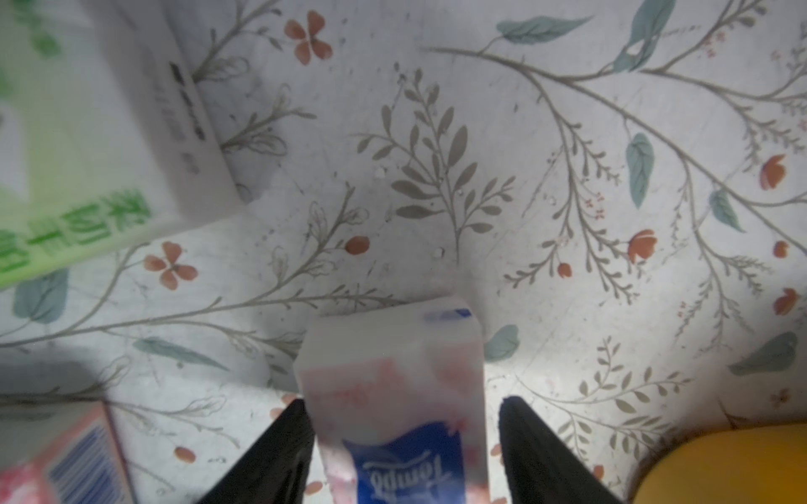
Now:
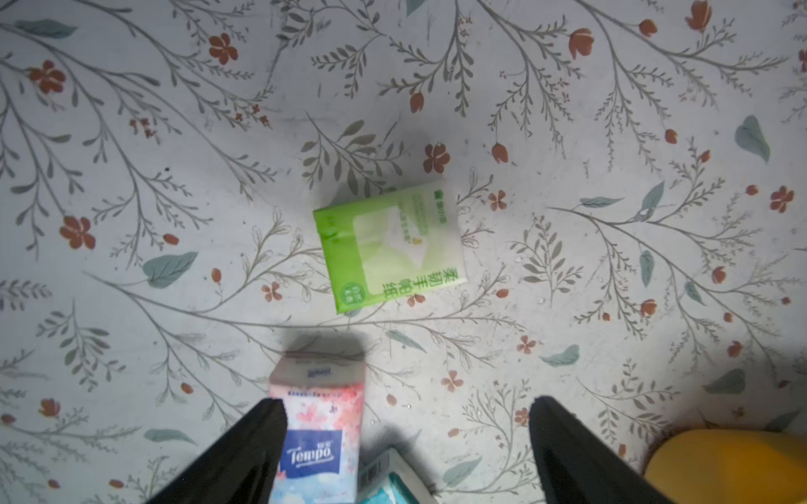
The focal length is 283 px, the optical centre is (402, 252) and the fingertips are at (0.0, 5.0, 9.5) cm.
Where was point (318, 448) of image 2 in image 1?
out of view
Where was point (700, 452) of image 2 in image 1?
[718, 464]
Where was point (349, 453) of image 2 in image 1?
out of view
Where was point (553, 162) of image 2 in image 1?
out of view
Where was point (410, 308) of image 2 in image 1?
[170, 292]
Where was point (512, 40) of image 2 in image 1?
out of view
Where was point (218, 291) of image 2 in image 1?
out of view
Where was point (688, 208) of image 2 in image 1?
[726, 33]
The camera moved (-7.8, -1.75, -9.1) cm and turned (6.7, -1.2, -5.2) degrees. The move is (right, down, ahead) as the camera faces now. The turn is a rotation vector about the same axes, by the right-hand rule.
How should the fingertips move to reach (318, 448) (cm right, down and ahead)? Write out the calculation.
Match in image 1: out of view, so can't triangulate
Estimated depth ≈ 15.6 cm
Right of the camera ≈ -4.6 cm
Down from the camera ≈ 10.1 cm
From the fingertips = (right, down, depth) − fingertips = (-4.6, 10.1, 15.6) − (0.0, 5.0, 9.5) = (-4.6, 5.1, 6.1) cm
Between the fingers? no
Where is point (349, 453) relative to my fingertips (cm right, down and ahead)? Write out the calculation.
Match in image 1: out of view, so can't triangulate
Estimated depth ≈ 16.1 cm
Right of the camera ≈ -3.0 cm
Down from the camera ≈ 10.8 cm
From the fingertips = (right, down, depth) − fingertips = (-3.0, 10.8, 16.1) − (0.0, 5.0, 9.5) = (-3.0, 5.8, 6.6) cm
Between the fingers? no
